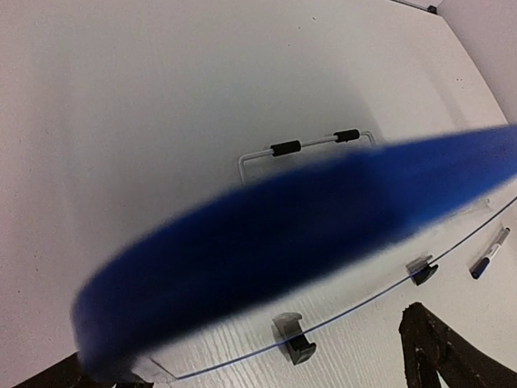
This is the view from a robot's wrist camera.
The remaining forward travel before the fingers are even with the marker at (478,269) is 17.7 centimetres.
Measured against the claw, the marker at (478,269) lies right.
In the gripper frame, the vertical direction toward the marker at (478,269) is down.
